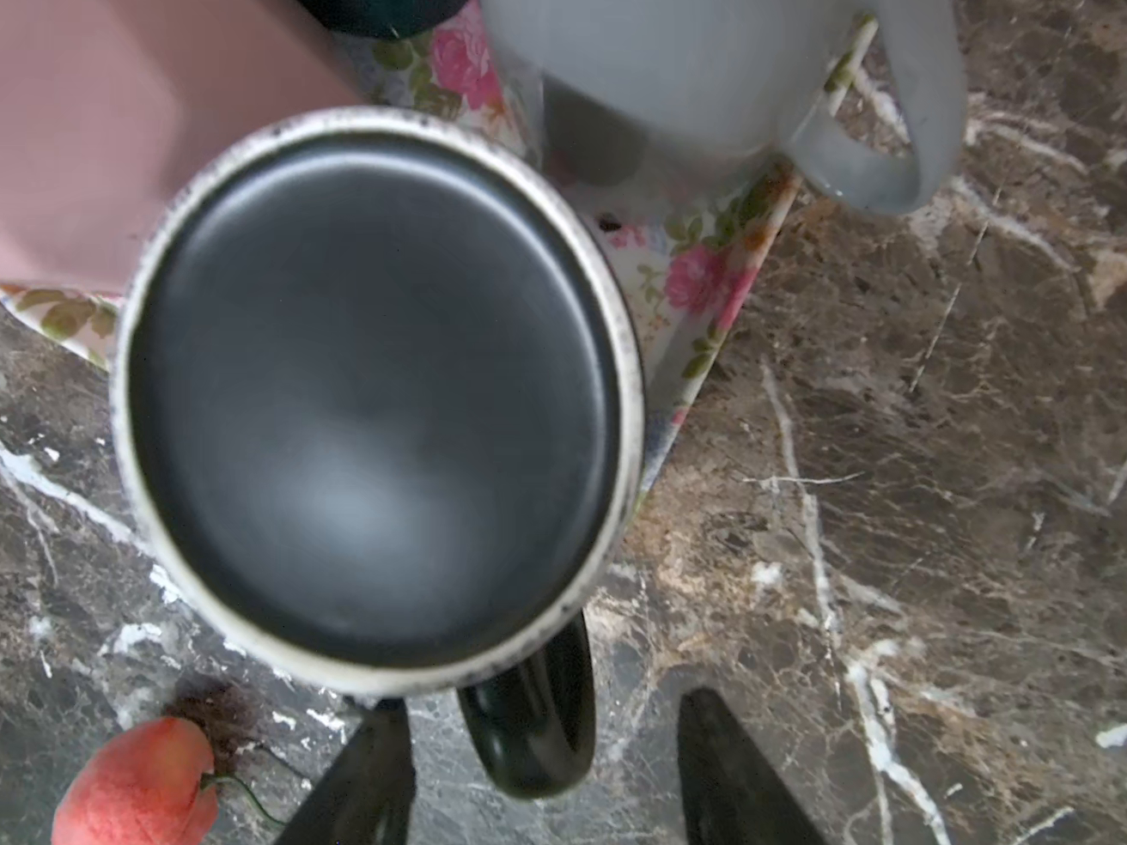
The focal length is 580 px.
Disregarding distance from the camera, which is smaller: the black mug at 380,366 or the small red fruit at 133,813? the small red fruit
What horizontal direction, left or right, takes the black mug at 380,366 to the grey mug at 672,4 in this picture? right
to bring the grey mug at 672,4 to the small red fruit at 133,813, closer to camera or farther from camera? farther
In terms of the image's left and right, which way does the small red fruit at 133,813 go to reach the black mug at 380,366? right
Looking from the black mug at 380,366 in the image, is the small red fruit at 133,813 up or down? down
